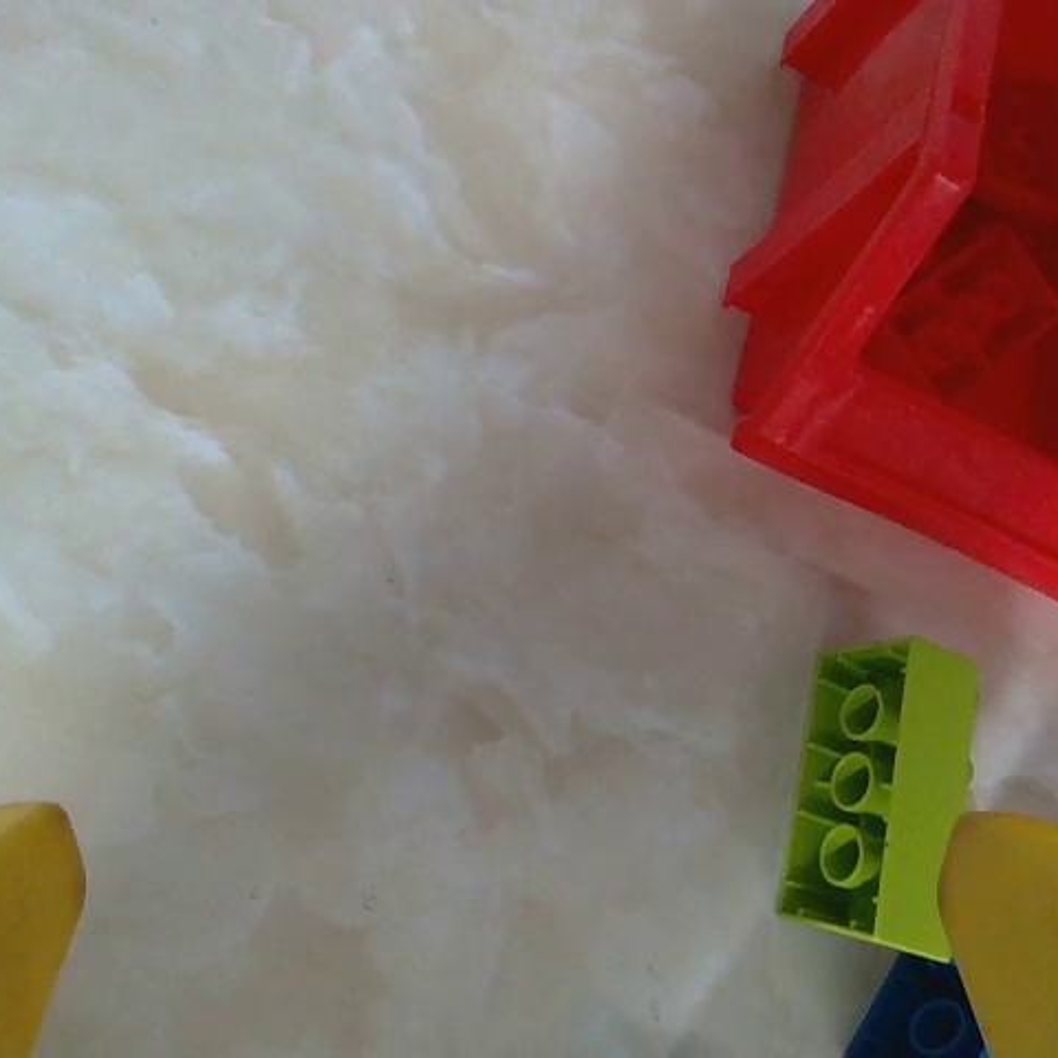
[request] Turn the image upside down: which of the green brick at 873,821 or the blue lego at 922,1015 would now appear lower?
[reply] The green brick.
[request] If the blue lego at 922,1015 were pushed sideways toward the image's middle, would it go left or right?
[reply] Left.
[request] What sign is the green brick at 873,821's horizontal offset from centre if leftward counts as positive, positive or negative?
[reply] Negative.
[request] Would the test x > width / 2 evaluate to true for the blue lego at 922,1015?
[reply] Yes.
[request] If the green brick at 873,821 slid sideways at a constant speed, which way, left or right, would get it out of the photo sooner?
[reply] Right.
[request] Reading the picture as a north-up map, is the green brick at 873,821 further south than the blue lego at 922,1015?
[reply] No.
